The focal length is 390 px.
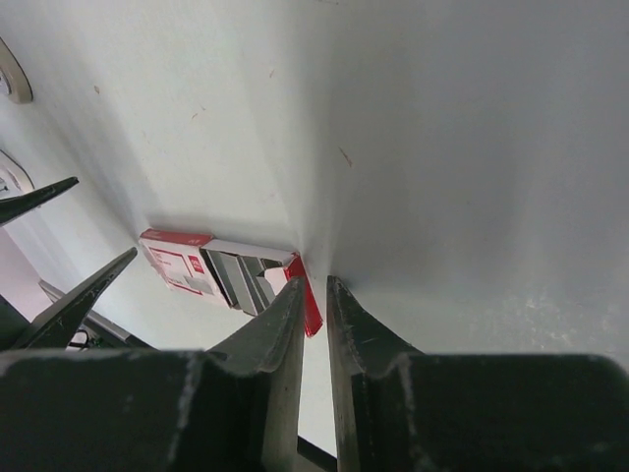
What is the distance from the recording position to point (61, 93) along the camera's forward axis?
20.8cm

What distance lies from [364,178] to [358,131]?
0.014 metres

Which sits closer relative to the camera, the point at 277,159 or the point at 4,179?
the point at 277,159

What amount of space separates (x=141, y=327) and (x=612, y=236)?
1.378 feet

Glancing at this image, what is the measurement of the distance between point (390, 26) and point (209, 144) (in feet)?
0.287

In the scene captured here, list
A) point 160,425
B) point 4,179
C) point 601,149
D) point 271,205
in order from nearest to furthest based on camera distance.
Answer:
1. point 160,425
2. point 601,149
3. point 271,205
4. point 4,179

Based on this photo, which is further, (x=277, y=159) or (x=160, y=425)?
(x=277, y=159)

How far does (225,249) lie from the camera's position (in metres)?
0.171

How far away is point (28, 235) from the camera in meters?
0.529

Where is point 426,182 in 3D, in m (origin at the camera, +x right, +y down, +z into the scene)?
(0.027, -0.014, 0.098)

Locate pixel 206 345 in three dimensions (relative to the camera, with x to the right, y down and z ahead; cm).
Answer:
(-8.4, 8.0, 28.7)

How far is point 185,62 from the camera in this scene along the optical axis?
13.1 cm

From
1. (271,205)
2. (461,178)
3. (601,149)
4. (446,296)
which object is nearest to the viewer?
(601,149)

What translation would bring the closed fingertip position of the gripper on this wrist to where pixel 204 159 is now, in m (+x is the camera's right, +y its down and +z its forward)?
(-0.045, -0.049, 0.006)

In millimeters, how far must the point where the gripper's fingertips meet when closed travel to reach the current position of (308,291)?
7

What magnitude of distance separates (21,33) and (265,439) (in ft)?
0.798

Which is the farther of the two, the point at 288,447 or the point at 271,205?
the point at 271,205

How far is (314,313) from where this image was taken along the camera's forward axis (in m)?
0.159

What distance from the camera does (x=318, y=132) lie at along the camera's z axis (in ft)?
0.365

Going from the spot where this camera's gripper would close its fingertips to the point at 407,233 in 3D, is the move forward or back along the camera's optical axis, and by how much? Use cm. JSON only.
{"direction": "back", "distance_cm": 3.9}

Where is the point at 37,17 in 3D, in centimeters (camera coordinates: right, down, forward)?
(-13.1, -10.4, 17.8)

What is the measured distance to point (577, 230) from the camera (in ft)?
0.266

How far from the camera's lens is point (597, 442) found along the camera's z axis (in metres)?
0.030

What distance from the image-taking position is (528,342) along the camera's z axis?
0.343 ft

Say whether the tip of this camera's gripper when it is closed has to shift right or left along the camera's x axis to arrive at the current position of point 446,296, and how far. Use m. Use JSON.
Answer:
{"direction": "right", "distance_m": 0.039}

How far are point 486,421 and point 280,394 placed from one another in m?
0.047

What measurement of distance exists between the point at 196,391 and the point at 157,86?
146 millimetres
